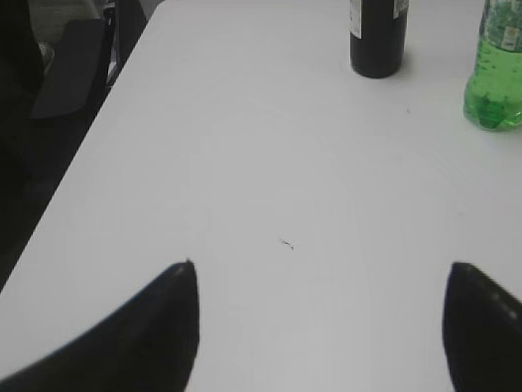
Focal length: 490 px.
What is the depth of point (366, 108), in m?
0.493
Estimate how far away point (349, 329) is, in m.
0.337
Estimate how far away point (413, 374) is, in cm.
31.7
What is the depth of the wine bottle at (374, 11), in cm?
48.1
